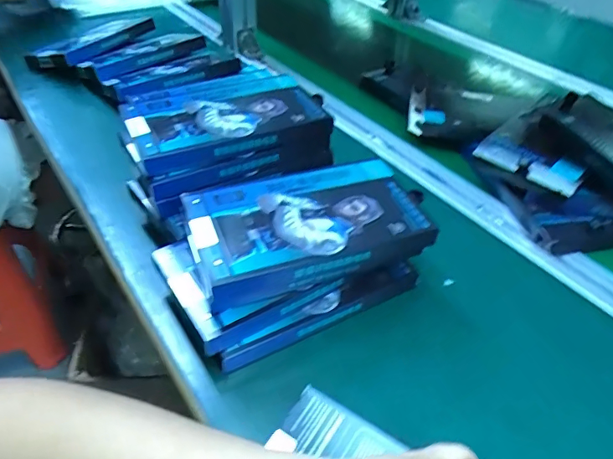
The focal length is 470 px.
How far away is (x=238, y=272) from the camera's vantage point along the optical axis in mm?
290

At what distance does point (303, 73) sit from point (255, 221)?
434mm

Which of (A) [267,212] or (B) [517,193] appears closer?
(A) [267,212]

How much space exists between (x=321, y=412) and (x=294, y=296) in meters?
0.08

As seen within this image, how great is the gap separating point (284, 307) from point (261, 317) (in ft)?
0.06

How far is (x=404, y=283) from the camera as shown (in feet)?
1.20

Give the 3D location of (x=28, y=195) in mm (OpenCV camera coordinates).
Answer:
(-448, -55, 764)

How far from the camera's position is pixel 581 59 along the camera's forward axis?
1282 mm

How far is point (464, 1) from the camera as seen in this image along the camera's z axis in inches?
39.43

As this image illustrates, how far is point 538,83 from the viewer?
2.190 feet

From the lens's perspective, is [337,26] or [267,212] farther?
[337,26]

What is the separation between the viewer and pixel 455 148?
20.34 inches

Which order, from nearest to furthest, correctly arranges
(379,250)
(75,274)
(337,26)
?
(379,250)
(337,26)
(75,274)

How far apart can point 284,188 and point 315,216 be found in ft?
0.12

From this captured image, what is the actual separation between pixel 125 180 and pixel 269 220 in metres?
0.18

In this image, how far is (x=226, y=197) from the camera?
34.3 centimetres

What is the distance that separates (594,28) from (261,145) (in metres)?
1.25

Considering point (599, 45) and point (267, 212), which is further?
point (599, 45)

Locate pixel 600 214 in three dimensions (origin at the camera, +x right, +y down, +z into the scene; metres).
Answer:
(0.256, -0.013, 0.414)

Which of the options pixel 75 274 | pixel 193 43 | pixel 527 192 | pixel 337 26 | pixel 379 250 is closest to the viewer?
pixel 379 250

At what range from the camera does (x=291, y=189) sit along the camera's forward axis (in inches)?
13.81

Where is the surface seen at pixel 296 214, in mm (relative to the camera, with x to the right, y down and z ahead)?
(-7, -11, 331)

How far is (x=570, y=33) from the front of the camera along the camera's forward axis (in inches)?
48.38
